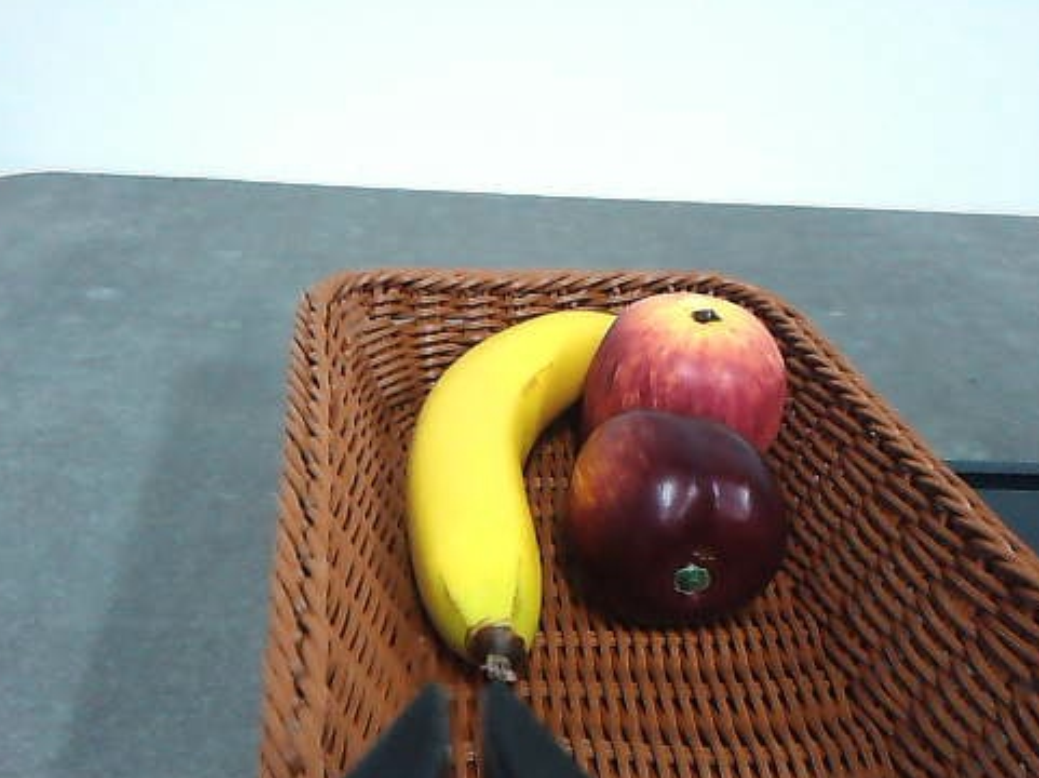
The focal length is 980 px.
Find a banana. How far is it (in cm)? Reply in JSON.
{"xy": [476, 552], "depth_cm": 26.5}
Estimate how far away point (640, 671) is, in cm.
28.6
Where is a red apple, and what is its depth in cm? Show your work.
Pixel: (692, 355)
Endpoints: (595, 358), (784, 377)
Size in pixels = sqrt((784 - 595)^2 + (377 - 358)^2) = 190 px
Physical size: about 6.4 cm
Depth = focal length * physical size / size in pixels = 980 * 6.4 / 190 = 33.0 cm
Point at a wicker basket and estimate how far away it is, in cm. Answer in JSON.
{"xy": [888, 757], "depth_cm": 26.3}
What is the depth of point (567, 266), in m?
0.593
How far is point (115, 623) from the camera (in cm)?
30.2
